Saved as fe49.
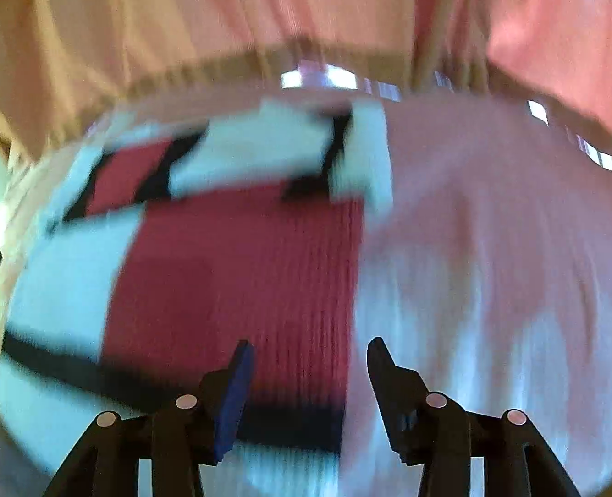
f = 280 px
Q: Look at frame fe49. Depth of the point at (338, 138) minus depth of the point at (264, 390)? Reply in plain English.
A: The point at (338, 138) sits 4.4 inches further back.
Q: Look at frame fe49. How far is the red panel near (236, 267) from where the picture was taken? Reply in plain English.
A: About 8.0 inches.
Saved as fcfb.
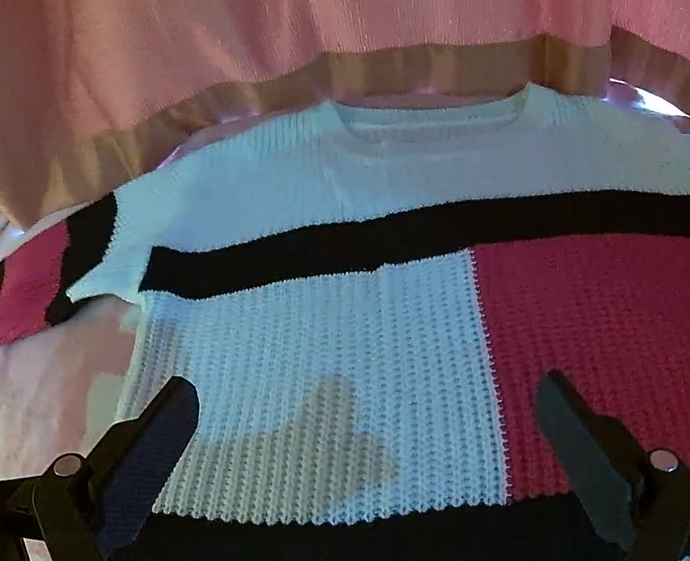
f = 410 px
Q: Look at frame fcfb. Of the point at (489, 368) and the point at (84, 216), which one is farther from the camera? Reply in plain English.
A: The point at (84, 216) is the farther one.
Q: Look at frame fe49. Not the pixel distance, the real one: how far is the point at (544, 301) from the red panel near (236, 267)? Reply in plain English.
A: 10.4 inches or so.
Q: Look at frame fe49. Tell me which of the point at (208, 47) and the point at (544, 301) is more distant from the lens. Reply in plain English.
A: I think the point at (208, 47).
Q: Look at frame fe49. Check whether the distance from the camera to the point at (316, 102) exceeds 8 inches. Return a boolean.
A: true
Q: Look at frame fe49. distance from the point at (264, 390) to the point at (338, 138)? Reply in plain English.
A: approx 9.3 inches
